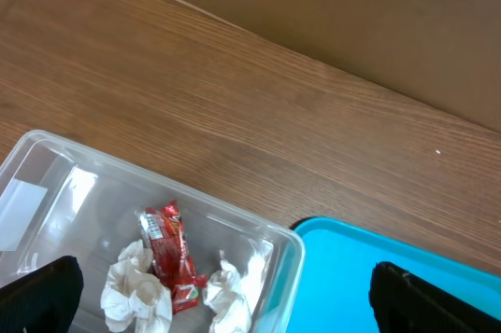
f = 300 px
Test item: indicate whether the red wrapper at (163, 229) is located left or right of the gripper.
left
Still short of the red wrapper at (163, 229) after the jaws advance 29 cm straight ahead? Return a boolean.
false
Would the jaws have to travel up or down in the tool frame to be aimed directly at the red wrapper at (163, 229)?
down
